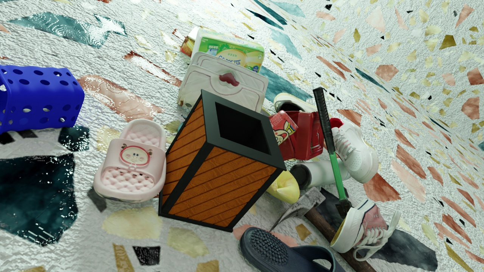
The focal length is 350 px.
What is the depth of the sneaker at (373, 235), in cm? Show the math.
Edges: (370, 200), (341, 253)
Actual size parallel to the image plane ≈ 12.4 cm
Size in pixels = √((370 - 341)² + (253 - 200)²) = 60 px
Distance from the camera = focal length · actual size / size in pixels = 350 · 12.4 / 60 = 72.3 cm
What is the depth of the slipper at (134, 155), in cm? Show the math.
Edges: (134, 119), (134, 202)
Actual size parallel to the image plane ≈ 14.2 cm
Size in pixels = 202 - 119 = 83 px
Distance from the camera = focal length · actual size / size in pixels = 350 · 14.2 / 83 = 59.9 cm
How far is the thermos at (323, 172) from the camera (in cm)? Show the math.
Edges: (294, 178), (345, 167)
Actual size parallel to the image plane ≈ 13.6 cm
Size in pixels = √((345 - 294)² + (178 - 167)²) = 52 px
Distance from the camera = focal length · actual size / size in pixels = 350 · 13.6 / 52 = 91.5 cm
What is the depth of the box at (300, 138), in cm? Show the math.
Edges: (275, 134), (323, 134)
Actual size parallel to the image plane ≈ 12.7 cm
Size in pixels = 323 - 275 = 48 px
Distance from the camera = focal length · actual size / size in pixels = 350 · 12.7 / 48 = 92.6 cm
